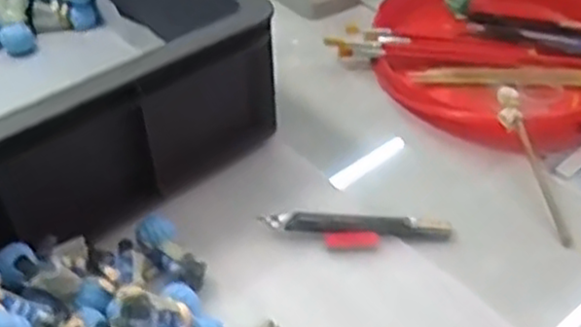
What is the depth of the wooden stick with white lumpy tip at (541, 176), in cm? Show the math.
Edge pixels: (505, 85), (563, 247)
Physical span parallel to the image plane ≈ 13.3 cm
Span in the image = √((563 − 505)² + (247 − 85)²) = 172 px
Focal length ≈ 720 px
Depth = focal length × physical span / span in the image = 720 × 13.3 / 172 = 55.7 cm
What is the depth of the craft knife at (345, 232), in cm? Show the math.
Edge pixels: (261, 221), (453, 232)
Physical span parallel to the image plane ≈ 14.0 cm
Span in the image = √((453 − 261)² + (232 − 221)²) = 192 px
Depth = focal length × physical span / span in the image = 720 × 14.0 / 192 = 52.5 cm
